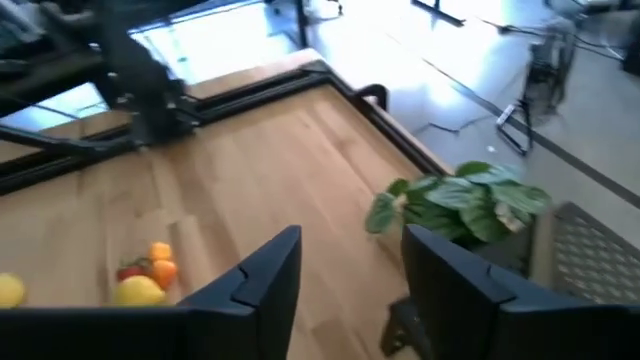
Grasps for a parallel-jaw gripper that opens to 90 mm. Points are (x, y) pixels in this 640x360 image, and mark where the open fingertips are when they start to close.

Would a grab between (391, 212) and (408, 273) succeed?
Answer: No

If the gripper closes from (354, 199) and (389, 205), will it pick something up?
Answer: No

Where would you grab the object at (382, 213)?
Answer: [[363, 201], [405, 233]]

